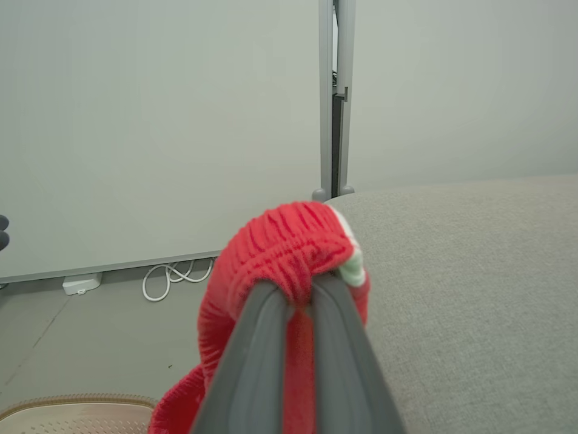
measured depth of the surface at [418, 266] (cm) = 33.0
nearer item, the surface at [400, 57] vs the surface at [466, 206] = surface at [466, 206]
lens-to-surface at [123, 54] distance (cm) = 60.7
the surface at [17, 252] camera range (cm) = 79.4
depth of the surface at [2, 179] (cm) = 69.7
